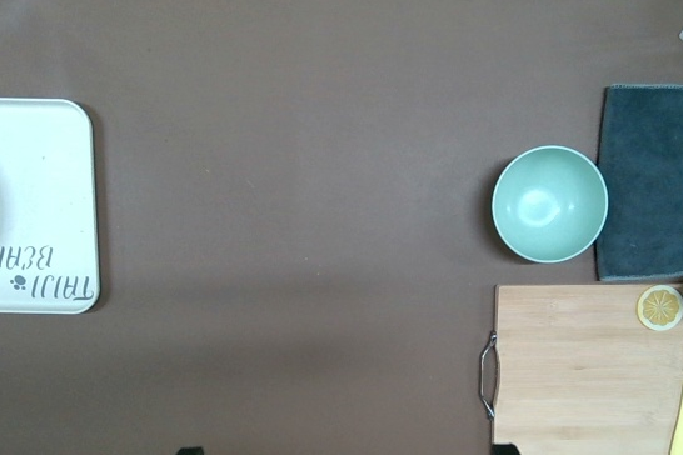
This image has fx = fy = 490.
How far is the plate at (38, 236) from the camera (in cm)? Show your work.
Physical size ≈ 26.4 cm
Opposite edges: (39, 99), (39, 313)
Size in the image = 313 - 99 = 214 px
Distance = focal length × physical size / size in the image = 490 × 26.4 / 214 = 60.4 cm
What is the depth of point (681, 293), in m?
0.600
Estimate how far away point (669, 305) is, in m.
0.600
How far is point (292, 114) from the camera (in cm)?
58.6
